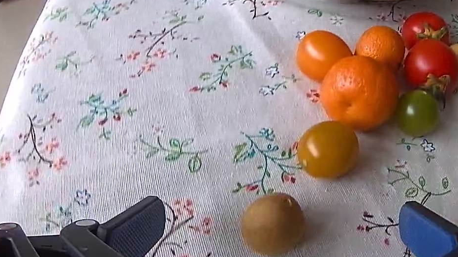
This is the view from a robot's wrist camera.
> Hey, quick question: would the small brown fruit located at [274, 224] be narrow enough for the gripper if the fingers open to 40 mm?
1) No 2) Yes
2)
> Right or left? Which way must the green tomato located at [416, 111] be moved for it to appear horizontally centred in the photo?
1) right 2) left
2)
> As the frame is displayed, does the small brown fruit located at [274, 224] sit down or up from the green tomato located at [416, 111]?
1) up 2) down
2)
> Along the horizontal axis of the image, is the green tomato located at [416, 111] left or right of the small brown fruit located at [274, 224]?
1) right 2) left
1)
